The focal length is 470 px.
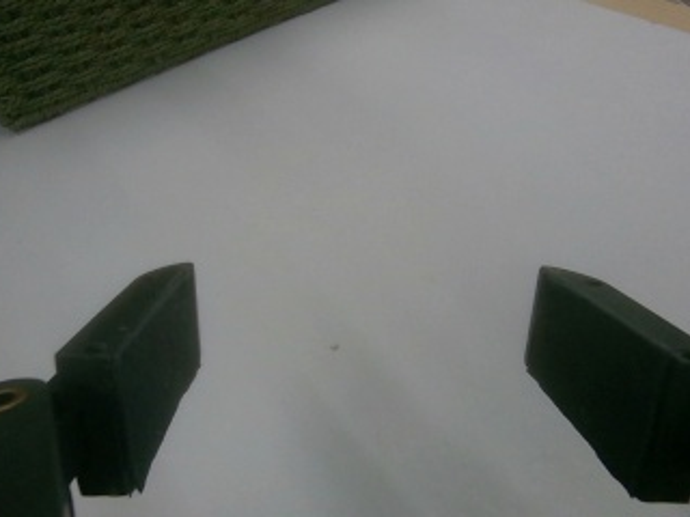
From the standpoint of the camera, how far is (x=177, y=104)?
32.2cm

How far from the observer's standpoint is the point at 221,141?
293 mm

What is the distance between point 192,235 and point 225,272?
0.033 m

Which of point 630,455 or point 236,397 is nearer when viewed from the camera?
point 630,455

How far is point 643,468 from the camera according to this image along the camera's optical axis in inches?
2.91

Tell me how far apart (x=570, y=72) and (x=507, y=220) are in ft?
0.502

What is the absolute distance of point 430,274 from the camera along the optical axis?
22.0cm

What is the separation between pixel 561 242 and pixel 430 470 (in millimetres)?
126

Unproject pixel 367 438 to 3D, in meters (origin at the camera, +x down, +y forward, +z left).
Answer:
(0.067, 0.173, -0.008)

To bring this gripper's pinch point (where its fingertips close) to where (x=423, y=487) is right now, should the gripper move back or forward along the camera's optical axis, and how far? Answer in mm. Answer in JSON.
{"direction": "forward", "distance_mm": 49}

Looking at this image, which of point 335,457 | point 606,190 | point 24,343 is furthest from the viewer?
point 606,190

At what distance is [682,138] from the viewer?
0.890ft

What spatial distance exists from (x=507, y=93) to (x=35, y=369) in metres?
0.308

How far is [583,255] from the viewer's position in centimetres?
22.2

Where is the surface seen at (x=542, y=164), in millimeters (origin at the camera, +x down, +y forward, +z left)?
(-52, 264, -108)

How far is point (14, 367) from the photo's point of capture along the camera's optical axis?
0.198 m

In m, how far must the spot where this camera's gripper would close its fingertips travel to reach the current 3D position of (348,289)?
0.104

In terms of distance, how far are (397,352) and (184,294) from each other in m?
0.122

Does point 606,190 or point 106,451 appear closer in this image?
point 106,451

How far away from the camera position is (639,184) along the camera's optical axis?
0.250m

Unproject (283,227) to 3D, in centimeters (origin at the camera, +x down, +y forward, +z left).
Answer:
(-1.6, 24.3, 3.2)

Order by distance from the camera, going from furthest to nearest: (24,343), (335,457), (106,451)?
1. (24,343)
2. (335,457)
3. (106,451)

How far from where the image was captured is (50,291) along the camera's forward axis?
224mm

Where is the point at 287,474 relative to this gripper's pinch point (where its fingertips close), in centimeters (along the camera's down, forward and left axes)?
(6.9, 5.3, 2.3)

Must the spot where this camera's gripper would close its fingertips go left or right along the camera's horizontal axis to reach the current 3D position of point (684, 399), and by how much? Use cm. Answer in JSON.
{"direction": "right", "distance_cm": 4.6}

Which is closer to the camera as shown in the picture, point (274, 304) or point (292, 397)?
point (292, 397)

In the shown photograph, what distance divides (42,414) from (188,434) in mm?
130
